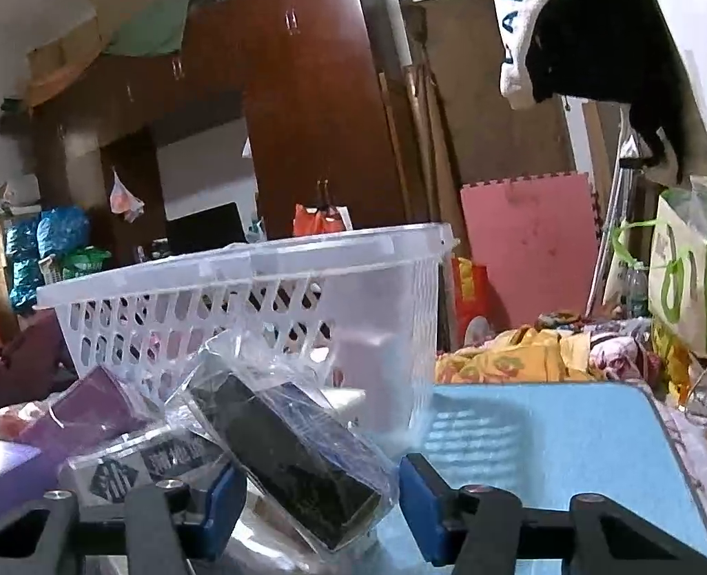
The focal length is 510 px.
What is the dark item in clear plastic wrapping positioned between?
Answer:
The two gripper fingers
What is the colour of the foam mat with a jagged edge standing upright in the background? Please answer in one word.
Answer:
Pink
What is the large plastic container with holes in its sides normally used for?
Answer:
Holding or storing items
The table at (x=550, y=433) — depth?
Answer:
~0.29 m
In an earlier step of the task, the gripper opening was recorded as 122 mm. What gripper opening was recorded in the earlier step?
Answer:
The recorded gripper opening was 122 mm.
